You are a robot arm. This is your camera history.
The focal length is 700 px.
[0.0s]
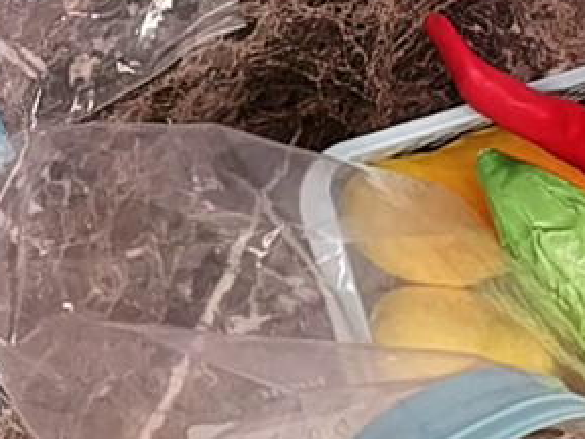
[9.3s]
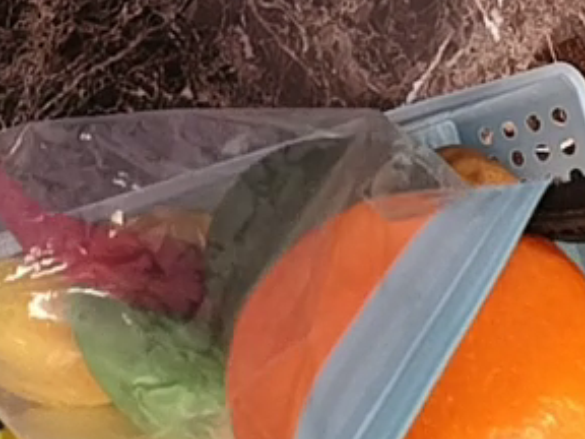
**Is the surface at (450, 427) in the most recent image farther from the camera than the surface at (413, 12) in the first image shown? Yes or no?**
no

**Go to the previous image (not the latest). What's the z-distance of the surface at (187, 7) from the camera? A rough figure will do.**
29cm

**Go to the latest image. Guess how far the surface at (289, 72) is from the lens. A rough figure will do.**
32cm

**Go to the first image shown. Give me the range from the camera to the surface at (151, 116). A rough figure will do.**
29cm

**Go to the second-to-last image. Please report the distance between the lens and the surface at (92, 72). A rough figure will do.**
29cm

